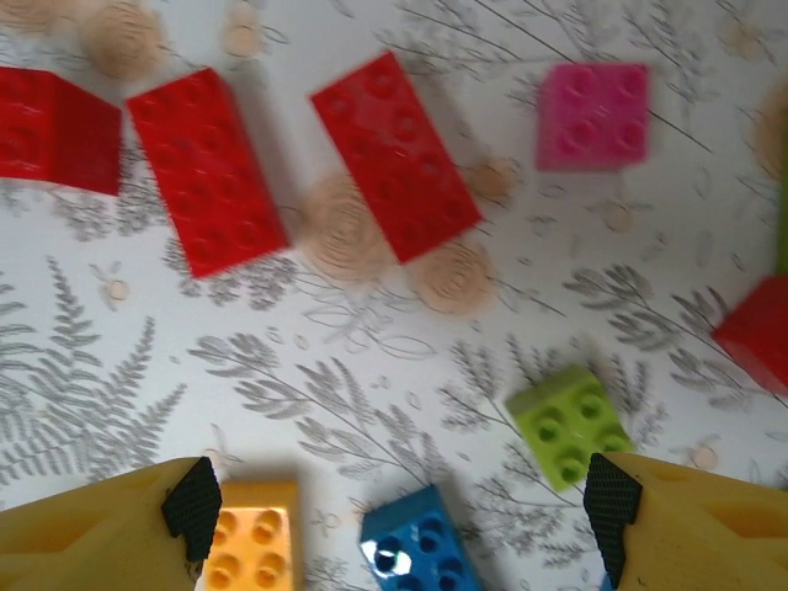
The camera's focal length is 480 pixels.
Input: Measuring each object's horizontal distance from the right edge of the image, which is farther, the orange brick near x=251, y=548 or the magenta square?
Output: the orange brick
Input: To stack the blue brick near x=413, y=543 on top of the magenta square, which way across the picture must the blue brick near x=413, y=543 be moved, left or right?
Output: right
Input: Which side of the lime-green brick near x=568, y=425, left or right in the camera view, faces away from the blue brick near x=413, y=543?
Output: right
Input: Shifting my gaze from the lime-green brick near x=568, y=425 to the orange brick near x=251, y=548 in this shot, do my eyes move left or right?
Output: left
